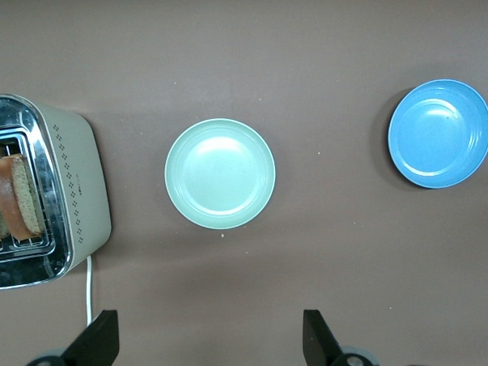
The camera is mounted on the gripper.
In the picture, do the jaws of the gripper sit to the left or to the right of the toaster?
A: left
B: right
B
For the pale green plate @ (219, 173) to end up at the toaster, does it shift right or left?
A: left
B: right
A
Would the gripper's fingertips stop short of the toaster on a forward move of 0.4 meters?
A: No
B: Yes
A
